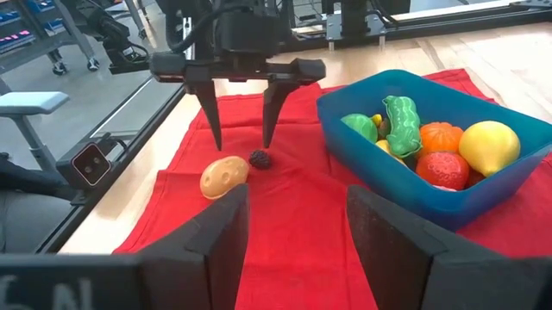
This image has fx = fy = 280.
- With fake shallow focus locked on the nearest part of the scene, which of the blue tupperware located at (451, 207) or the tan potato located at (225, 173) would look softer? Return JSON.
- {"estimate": "the tan potato"}
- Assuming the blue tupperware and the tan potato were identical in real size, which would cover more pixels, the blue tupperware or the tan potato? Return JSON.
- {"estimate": "the blue tupperware"}
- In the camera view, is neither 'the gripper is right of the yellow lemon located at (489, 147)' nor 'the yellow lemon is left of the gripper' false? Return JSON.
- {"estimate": "no"}
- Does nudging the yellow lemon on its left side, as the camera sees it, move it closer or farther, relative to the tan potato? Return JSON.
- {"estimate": "farther"}
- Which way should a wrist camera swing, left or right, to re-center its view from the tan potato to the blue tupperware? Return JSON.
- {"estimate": "right"}
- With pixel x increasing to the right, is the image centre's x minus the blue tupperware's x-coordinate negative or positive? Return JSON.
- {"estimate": "negative"}
